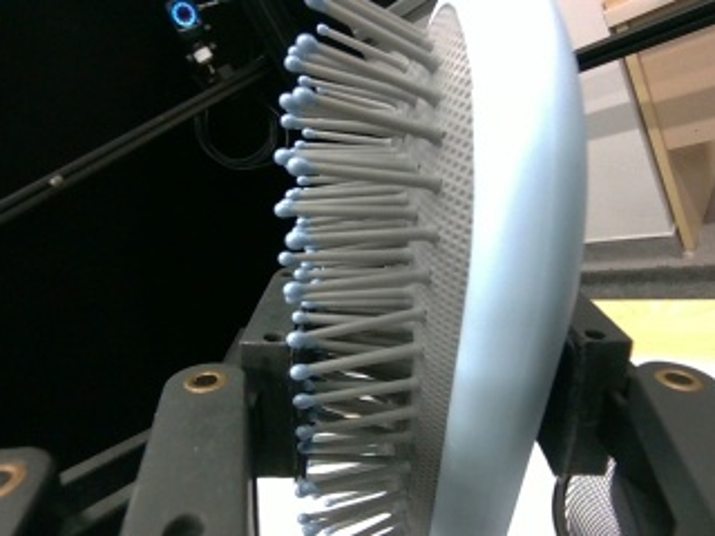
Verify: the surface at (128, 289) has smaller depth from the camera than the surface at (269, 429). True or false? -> false
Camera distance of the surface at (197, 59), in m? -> 1.3
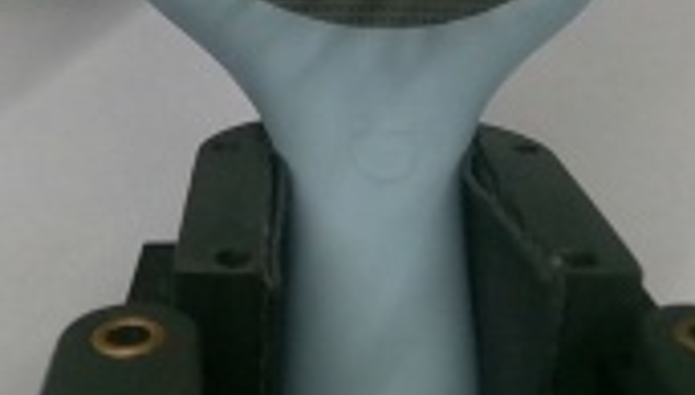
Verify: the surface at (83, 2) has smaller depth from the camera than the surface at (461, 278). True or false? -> false
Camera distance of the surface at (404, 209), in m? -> 0.1
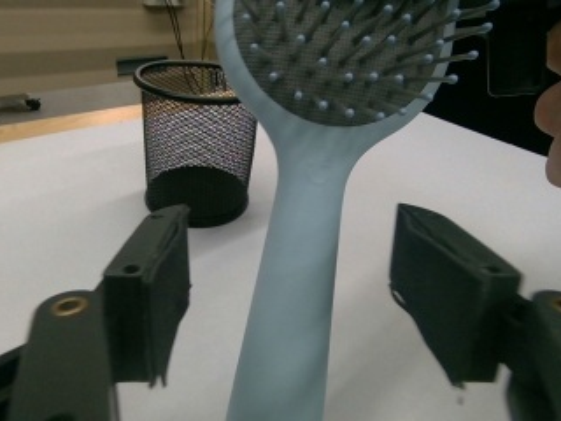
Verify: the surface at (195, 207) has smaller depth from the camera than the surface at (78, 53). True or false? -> true
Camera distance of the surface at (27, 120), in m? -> 1.7
